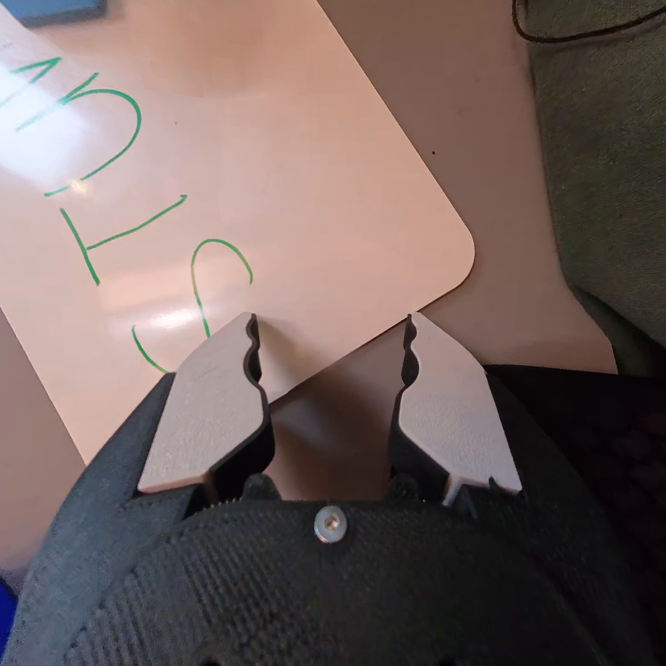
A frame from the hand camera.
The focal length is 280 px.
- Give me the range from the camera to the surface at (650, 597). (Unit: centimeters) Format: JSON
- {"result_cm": 11.9}
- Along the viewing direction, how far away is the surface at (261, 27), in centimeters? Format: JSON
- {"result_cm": 15.2}
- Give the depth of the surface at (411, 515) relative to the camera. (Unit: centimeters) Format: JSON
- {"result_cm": 5.1}
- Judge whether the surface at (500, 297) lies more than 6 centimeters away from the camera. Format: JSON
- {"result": true}
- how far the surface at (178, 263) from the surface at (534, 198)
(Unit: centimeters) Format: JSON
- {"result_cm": 19.0}
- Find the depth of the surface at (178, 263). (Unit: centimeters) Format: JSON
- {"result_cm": 14.8}
